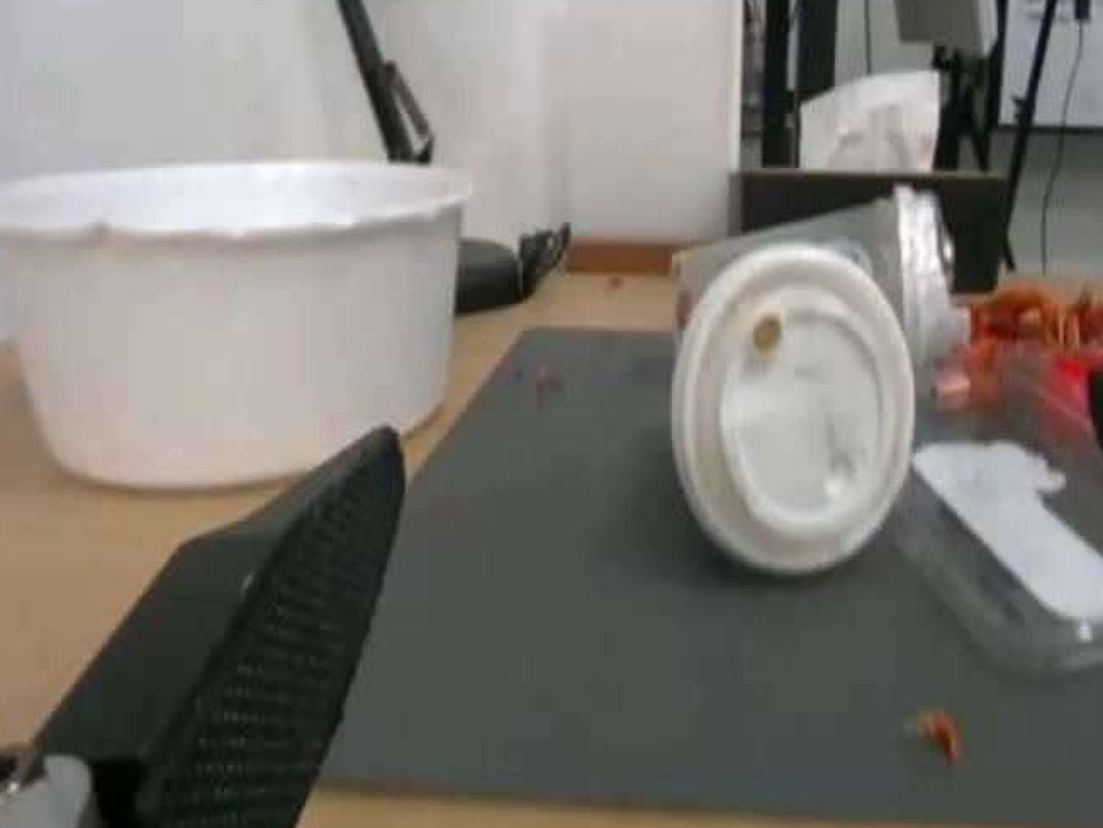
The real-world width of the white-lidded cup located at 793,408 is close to 8.8 cm.
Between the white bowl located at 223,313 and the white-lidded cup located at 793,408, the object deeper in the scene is the white bowl.
